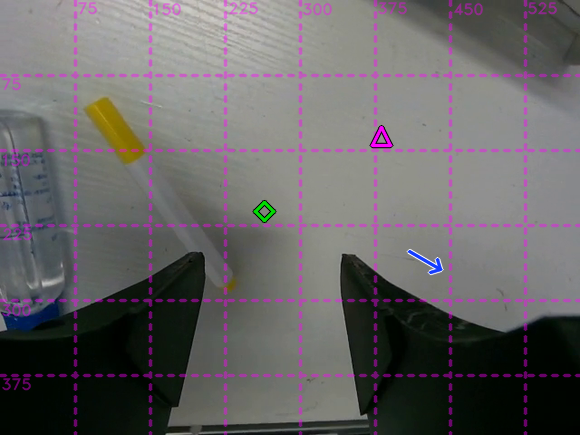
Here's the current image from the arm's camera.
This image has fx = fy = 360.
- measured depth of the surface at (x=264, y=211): 211 millimeters.
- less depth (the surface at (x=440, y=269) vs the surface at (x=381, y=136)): The surface at (x=381, y=136).
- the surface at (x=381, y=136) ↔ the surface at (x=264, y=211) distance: 85 millimeters.
